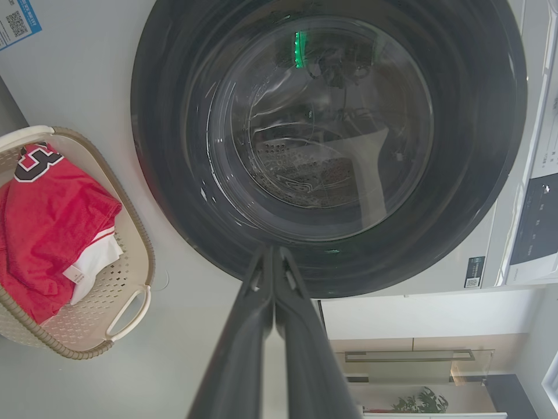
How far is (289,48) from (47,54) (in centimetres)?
31.7

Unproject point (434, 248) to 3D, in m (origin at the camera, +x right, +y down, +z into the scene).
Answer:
(0.216, 0.055, 0.396)

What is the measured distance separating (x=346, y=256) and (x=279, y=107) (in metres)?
0.24

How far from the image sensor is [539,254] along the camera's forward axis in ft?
1.55

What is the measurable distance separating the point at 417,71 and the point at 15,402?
72.3 cm

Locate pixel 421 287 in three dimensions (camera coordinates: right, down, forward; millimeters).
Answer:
(237, 130, 473)

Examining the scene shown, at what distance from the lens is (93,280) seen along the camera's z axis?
1.332 ft

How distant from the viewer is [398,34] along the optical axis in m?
0.33

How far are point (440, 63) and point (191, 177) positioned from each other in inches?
12.89

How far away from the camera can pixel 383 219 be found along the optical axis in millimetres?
432

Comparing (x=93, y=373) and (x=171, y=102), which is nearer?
(x=171, y=102)

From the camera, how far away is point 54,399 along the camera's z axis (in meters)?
0.44

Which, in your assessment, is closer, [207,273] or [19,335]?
[19,335]

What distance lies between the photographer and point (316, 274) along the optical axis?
0.45 metres

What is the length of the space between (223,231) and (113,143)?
20.4cm

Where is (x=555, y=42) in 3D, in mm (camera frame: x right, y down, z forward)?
(321, -195, 328)

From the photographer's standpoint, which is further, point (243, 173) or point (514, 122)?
point (243, 173)

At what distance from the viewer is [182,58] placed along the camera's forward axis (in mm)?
334

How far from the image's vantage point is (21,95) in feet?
1.25

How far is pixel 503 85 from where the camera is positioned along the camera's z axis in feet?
0.98

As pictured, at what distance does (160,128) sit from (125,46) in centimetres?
10.8
